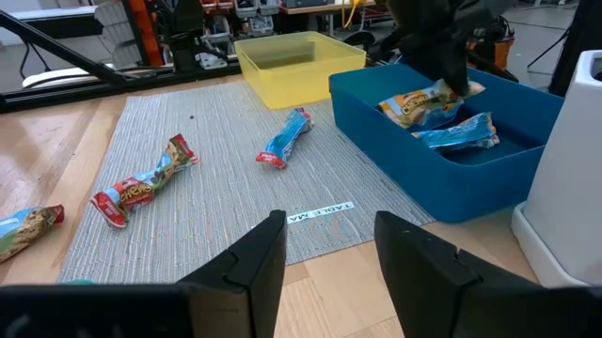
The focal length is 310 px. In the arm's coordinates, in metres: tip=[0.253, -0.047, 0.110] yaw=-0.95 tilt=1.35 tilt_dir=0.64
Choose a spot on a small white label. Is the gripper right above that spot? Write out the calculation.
Small white label: pixel (345, 206)
Where the gripper would land: below the picture
Gap right in the picture ≈ 0.022 m
Gap up in the picture ≈ 0.148 m
Picture right, in the arm's axes = (cos(yaw), sin(yaw)) = (cos(-0.95), sin(-0.95)) = (0.582, -0.813)
Picture up, in the arm's axes = (-sin(yaw), cos(yaw)) = (0.813, 0.582)
Move = gap right × picture right + gap up × picture up = 0.022 × (0.582, -0.813) + 0.148 × (0.813, 0.582) = (0.133, 0.068) m
Target = tip + move = (0.253, -0.047) + (0.133, 0.068) = (0.386, 0.021) m
Length of the move = √(0.133² + 0.068²) = 0.149 m
Lined up (within 0.02 m)? 0.149 ≥ 0.02, so no
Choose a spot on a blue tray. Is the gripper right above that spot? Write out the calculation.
Blue tray: pixel (465, 183)
Where the gripper would land: below the picture
Gap right in the picture ≈ 0.110 m
Gap up in the picture ≈ 0.111 m
Picture right, in the arm's axes = (cos(yaw), sin(yaw)) = (cos(-0.95), sin(-0.95)) = (0.582, -0.813)
Picture up, in the arm's axes = (-sin(yaw), cos(yaw)) = (0.813, 0.582)
Move = gap right × picture right + gap up × picture up = 0.110 × (0.582, -0.813) + 0.111 × (0.813, 0.582) = (0.154, -0.025) m
Target = tip + move = (0.253, -0.047) + (0.154, -0.025) = (0.407, -0.072) m
Length of the move = √(0.154² + (-0.025)²) = 0.156 m
Lined up (within 0.02 m)? 0.156 ≥ 0.02, so no
